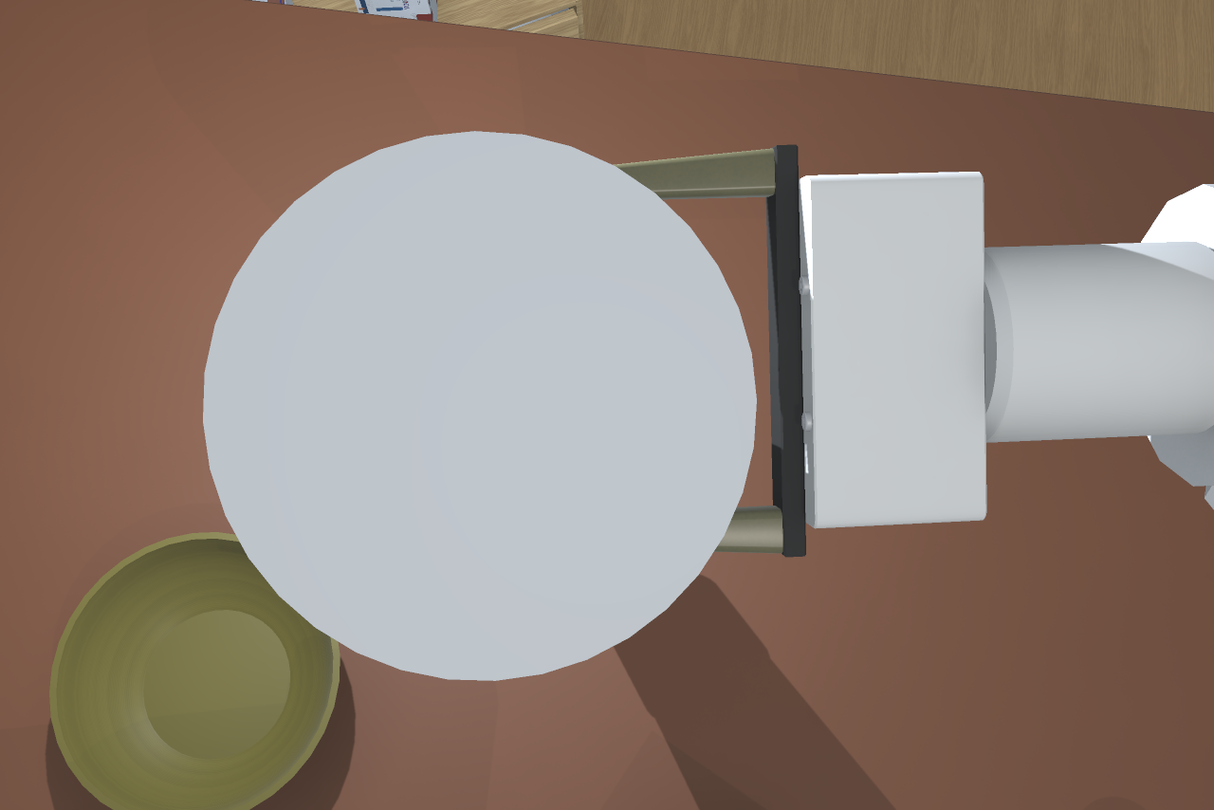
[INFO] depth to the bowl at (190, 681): 588 millimetres
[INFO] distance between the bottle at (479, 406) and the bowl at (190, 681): 463 millimetres
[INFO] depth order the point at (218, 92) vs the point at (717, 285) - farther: the point at (218, 92)
